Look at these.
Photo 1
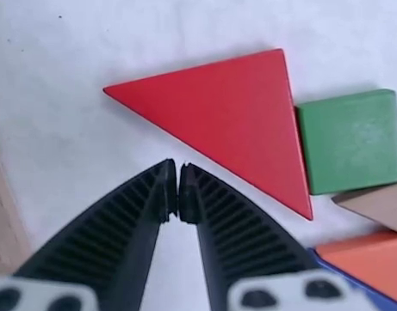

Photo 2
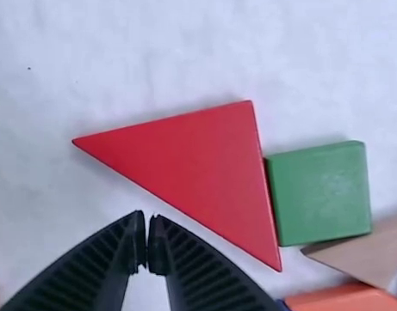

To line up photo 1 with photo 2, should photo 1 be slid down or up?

down

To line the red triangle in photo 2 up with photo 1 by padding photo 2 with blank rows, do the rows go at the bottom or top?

bottom

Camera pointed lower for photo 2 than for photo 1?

no

